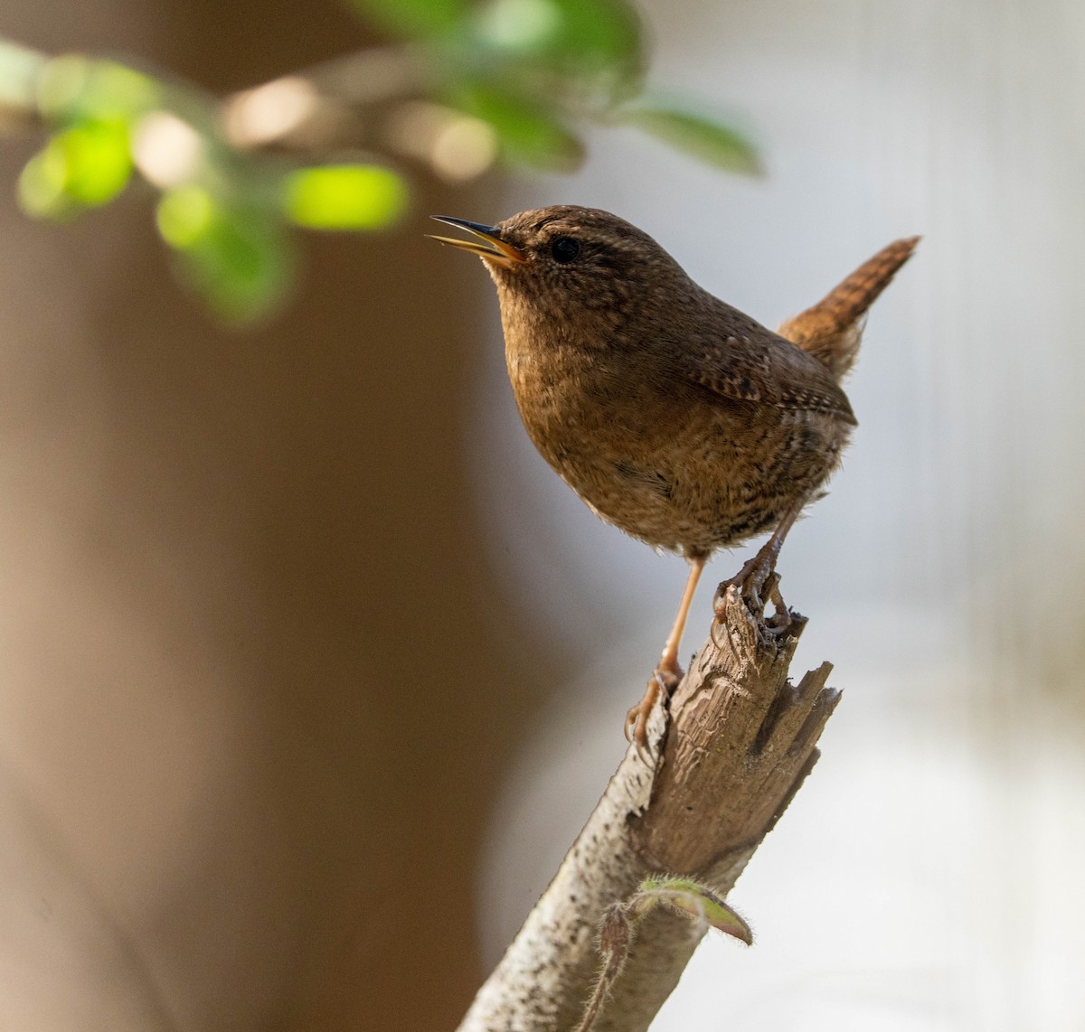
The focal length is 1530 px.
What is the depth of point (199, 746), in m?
0.31
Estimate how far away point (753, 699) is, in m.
0.24
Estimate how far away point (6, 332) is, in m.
0.29
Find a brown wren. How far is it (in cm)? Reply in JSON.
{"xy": [673, 391], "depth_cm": 25.9}
